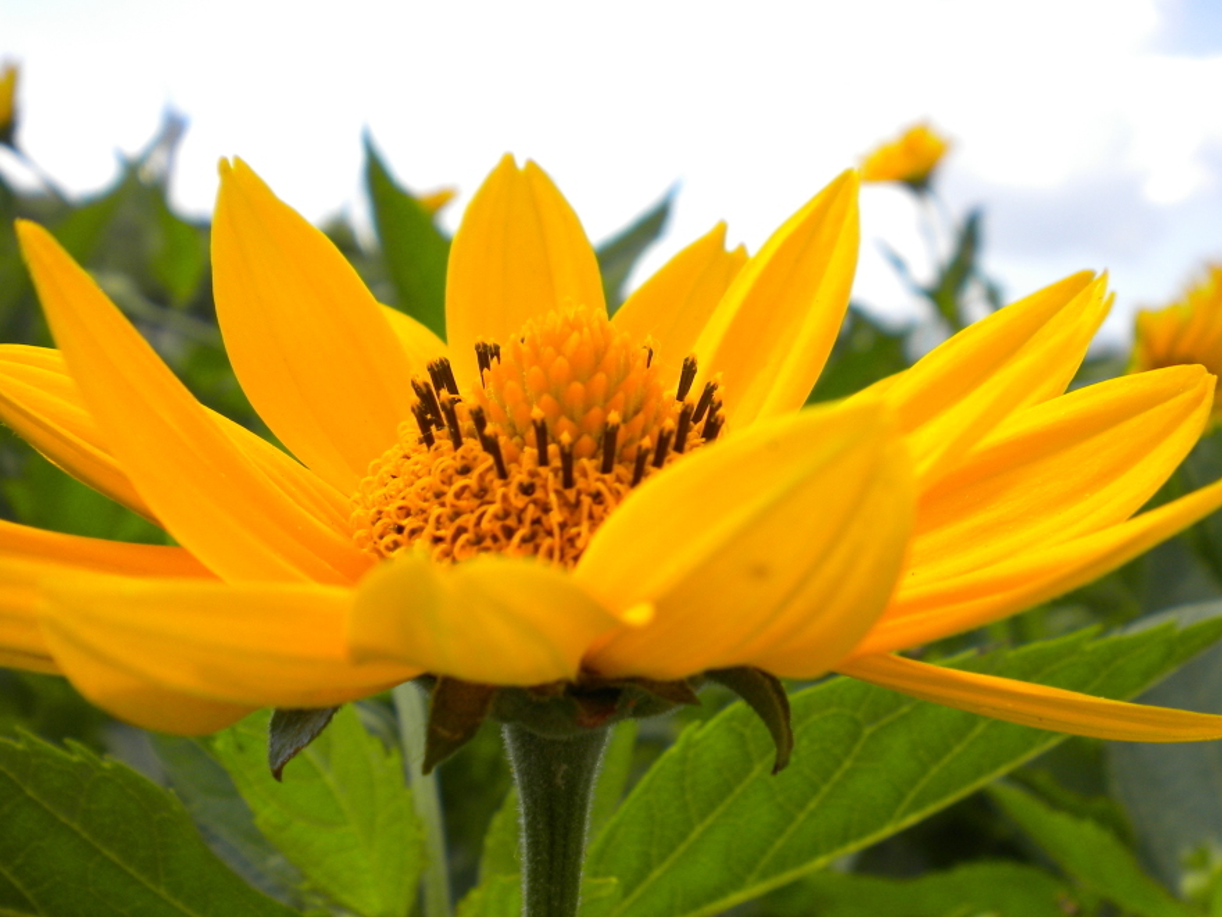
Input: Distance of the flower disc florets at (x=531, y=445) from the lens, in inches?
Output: It's about 3.7in away.
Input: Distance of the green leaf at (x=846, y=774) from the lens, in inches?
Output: It's about 3.6in away.
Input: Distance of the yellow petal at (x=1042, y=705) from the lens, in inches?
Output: It's about 3.0in away.
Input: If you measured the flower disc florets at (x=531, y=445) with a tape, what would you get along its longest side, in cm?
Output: Best guess, 2.4cm.
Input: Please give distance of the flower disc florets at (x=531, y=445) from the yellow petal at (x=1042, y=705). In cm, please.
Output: Just about 3.6cm.
